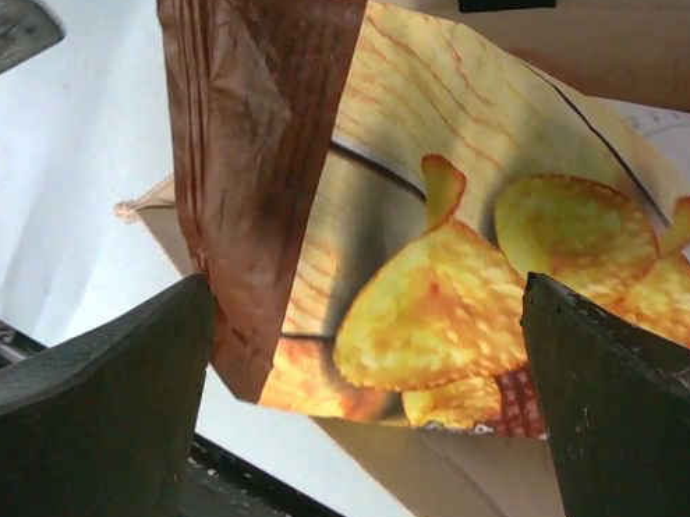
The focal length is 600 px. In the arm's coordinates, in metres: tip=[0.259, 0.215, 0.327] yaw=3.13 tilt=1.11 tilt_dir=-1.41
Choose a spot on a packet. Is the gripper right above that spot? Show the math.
Packet: pixel (442, 201)
Spot straight below the gripper: (393, 292)
Offset right in the image ≈ 0.017 m
Offset up in the image ≈ 0.024 m
Image right, in the arm's axes = (cos(yaw), sin(yaw)) = (cos(3.13), sin(3.13)) = (-1.000, 0.012)
Image up, in the arm's axes = (-sin(yaw), cos(yaw)) = (-0.012, -1.000)
Move = offset right × image right + offset up × image up = 0.017 × (-1.000, 0.012) + 0.024 × (-0.012, -1.000) = (-0.017, -0.024) m
Target = tip + move = (0.259, 0.215) + (-0.017, -0.024) = (0.242, 0.191) m
Length of the move = √((-0.017)² + (-0.024)²) = 0.029 m
Lined up (within 0.02 m)? 0.029 ≥ 0.02, so no
